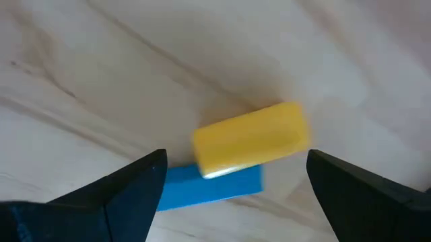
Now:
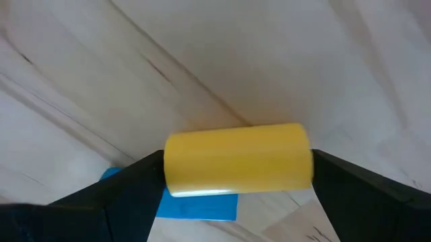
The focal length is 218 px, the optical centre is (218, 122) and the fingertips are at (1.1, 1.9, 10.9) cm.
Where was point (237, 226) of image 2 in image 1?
[264, 199]
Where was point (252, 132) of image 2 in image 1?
[258, 116]
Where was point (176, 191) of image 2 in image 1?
[207, 174]
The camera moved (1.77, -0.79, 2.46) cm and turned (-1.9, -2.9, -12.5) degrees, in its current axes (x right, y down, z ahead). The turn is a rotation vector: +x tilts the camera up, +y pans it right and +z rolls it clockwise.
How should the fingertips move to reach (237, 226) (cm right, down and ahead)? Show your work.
Match in image 1: (264, 199)
Lens distortion: small
Corrected for the turn = (264, 199) rotated by (1.9, 2.9, 12.5) degrees = (258, 201)
Shift in y = 201 − 226 = -25 px
Pixels from centre = 201 − 122 = 79 px
Depth = (focal length × move down − pixels from centre × move ahead) / shift = (218 × (-0.79) − 79 × 2.46) / (-25) = (-172.22 − 194.34) / (-25) = -366.56 / (-25) = 14.7 cm
Right of the camera = (x − centre x) × depth / focal length = (237 − 218) × 14.7 / 218 = 1.3 cm
Down from the camera = (y − centre y) × depth / focal length = (226 − 122) × 14.7 / 218 = 7.0 cm
From the fingertips = (right, down, depth) − fingertips = (1.3, 7.0, 14.7) − (1.1, 1.9, 10.9) = (0.2, 5.1, 3.8) cm
Between the fingers? no
